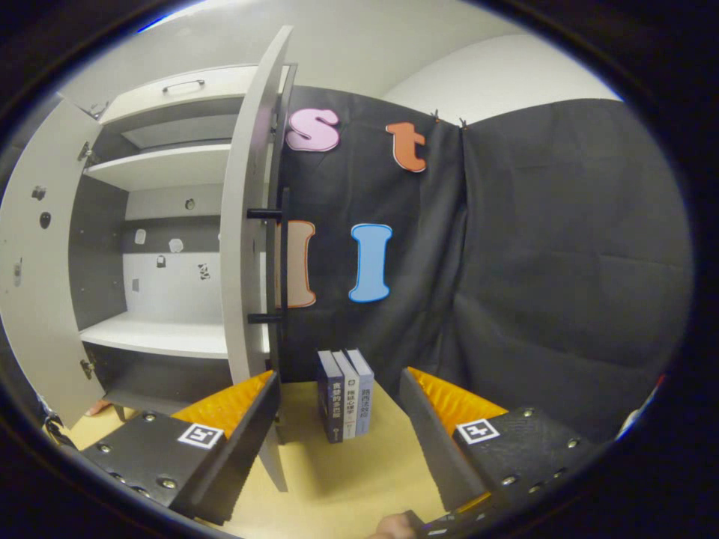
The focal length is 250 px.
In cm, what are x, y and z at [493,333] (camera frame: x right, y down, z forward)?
(50.0, 25.9, 75.3)

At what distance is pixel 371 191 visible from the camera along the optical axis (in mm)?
813

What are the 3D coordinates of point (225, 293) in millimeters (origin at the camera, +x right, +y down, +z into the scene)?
(-98, 19, 155)

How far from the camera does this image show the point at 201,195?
1.792ft

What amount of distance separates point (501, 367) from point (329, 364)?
0.630m

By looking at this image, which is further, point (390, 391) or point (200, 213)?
point (390, 391)

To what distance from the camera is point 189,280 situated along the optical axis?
0.557 meters

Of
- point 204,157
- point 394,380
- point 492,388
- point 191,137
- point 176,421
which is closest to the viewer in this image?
point 176,421

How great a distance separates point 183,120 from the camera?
1.244 feet

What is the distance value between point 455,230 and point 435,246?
13.3 centimetres

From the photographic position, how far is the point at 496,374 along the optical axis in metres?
0.700

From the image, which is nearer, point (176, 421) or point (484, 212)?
point (176, 421)

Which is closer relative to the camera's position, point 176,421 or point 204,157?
point 176,421

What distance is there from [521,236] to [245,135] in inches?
33.80

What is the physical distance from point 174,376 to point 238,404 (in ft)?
2.634

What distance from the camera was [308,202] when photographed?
0.745 m

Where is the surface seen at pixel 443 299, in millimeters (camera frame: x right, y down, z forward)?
(344, 138, 931)

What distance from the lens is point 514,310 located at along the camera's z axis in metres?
0.696

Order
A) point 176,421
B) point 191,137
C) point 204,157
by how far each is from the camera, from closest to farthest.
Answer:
1. point 176,421
2. point 204,157
3. point 191,137

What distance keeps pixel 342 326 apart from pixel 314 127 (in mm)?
835

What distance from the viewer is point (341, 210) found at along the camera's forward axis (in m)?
0.788

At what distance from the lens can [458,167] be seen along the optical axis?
0.895m

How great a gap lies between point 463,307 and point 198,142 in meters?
1.171
